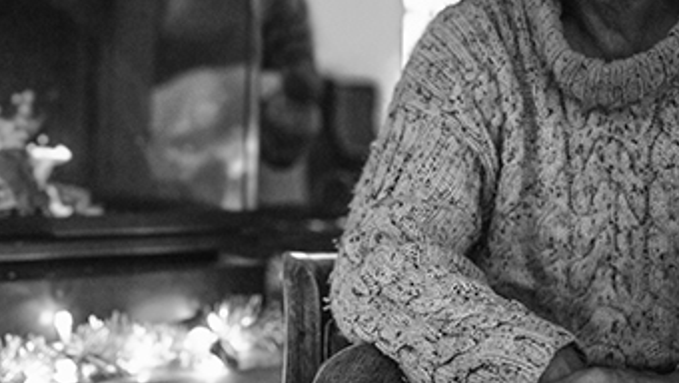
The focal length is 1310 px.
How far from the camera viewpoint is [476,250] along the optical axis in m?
1.54

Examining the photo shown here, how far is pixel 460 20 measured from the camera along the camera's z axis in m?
1.56

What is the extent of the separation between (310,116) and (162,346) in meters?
0.77

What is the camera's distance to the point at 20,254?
8.19 ft

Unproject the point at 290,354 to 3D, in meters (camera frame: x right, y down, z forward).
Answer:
(-0.06, 0.19, 1.55)

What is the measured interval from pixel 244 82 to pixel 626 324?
1600 millimetres

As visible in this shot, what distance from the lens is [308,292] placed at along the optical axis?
1542 mm

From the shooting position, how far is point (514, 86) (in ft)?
4.96

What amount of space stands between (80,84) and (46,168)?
19 centimetres

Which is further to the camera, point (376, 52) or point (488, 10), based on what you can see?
point (376, 52)

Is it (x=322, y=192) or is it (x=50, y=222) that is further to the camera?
(x=322, y=192)

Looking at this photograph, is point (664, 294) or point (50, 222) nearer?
point (664, 294)

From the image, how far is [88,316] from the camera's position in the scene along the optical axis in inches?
101

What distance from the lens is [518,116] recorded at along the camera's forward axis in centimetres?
150

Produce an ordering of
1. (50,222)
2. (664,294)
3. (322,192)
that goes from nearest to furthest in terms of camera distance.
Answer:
(664,294), (50,222), (322,192)

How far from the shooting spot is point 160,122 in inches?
111

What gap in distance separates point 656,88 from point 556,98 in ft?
0.36

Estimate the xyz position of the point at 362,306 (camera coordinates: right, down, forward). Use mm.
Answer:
(23, 118, 1358)

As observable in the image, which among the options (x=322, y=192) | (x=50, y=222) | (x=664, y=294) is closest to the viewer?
(x=664, y=294)

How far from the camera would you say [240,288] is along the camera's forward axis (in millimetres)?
2803

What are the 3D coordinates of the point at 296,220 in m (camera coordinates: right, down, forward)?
(-0.10, 0.07, 3.02)

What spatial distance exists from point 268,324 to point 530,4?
4.07ft

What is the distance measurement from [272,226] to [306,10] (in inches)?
19.7
